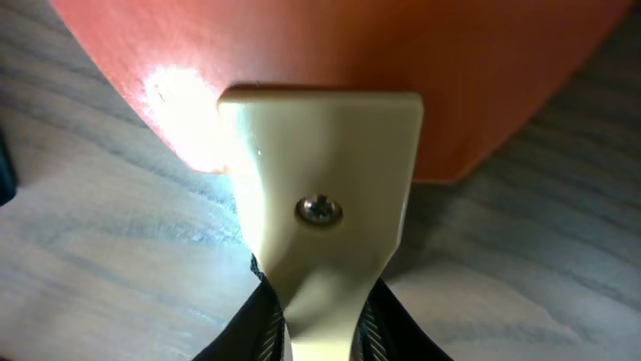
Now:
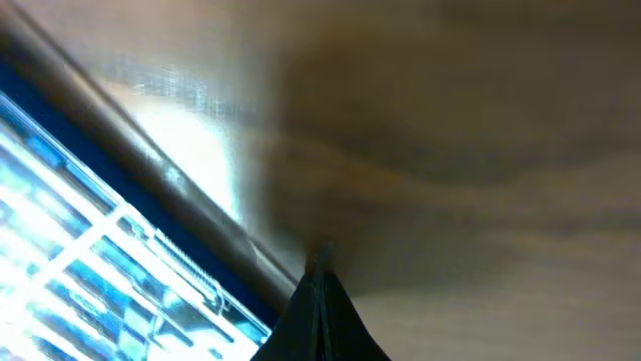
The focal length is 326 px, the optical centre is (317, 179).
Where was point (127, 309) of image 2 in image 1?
out of view
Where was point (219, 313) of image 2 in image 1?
out of view
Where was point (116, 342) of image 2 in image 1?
out of view
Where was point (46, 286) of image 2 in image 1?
out of view
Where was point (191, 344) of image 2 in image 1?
out of view
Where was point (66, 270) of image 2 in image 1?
out of view
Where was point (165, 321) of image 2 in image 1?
out of view
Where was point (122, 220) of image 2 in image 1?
out of view
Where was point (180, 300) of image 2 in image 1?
out of view
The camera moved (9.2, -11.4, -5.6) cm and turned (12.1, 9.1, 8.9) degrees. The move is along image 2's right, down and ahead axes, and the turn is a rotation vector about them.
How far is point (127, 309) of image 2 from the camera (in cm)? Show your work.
In image 1: out of view, so can't triangulate
Depth by eye ≈ 9.7 cm
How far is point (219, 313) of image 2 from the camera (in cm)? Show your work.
In image 1: out of view, so can't triangulate
Depth by eye ≈ 9.9 cm
